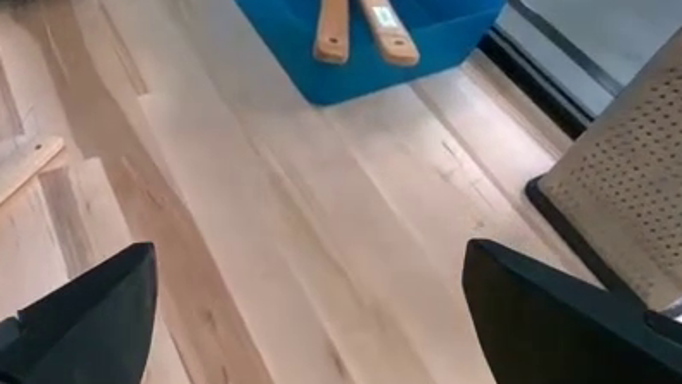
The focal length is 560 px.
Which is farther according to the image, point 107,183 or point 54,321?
point 107,183

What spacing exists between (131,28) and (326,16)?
0.606 ft

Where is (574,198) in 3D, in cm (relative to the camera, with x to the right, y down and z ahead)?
(16.4, 0.4, 42.3)

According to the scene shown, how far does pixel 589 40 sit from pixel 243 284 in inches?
81.87

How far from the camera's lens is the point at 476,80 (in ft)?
1.714

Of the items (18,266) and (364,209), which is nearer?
(18,266)

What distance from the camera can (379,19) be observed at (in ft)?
1.395

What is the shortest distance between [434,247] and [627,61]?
1978 millimetres

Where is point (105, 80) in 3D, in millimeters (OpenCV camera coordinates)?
(-194, -92, 435)

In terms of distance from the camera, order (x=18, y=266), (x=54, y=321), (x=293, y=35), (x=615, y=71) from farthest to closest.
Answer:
(x=615, y=71) → (x=293, y=35) → (x=18, y=266) → (x=54, y=321)

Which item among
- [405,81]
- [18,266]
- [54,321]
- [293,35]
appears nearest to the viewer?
[54,321]

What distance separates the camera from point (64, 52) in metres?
0.443

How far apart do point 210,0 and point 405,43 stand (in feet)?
0.724

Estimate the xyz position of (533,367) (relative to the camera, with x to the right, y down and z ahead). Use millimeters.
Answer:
(29, 26, 90)

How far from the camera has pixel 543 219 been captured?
0.441m

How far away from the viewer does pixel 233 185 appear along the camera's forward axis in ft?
1.317

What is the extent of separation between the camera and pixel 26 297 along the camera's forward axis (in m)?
0.322

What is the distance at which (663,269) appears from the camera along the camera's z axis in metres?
0.383

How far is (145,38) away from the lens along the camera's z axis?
0.472m

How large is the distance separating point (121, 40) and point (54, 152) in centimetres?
13.5

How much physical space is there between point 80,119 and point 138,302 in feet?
1.199

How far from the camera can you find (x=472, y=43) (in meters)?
0.505

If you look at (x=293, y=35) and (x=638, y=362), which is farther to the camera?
(x=293, y=35)
